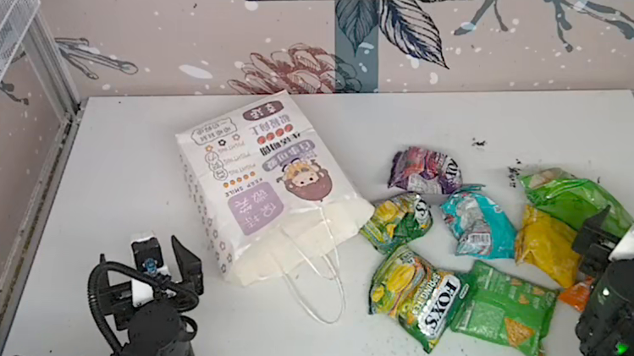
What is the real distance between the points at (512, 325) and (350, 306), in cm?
24.1
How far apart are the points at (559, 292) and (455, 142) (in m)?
0.357
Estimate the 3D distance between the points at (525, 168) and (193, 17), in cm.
66.6
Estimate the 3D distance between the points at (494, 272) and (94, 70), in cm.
84.3
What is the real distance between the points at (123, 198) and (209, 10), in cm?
36.9
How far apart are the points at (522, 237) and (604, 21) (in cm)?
46.5
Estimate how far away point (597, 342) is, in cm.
71.5
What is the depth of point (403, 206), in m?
0.983
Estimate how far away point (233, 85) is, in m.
1.245
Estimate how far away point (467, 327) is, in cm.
90.0
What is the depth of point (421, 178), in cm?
103.1
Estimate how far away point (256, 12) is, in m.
1.123
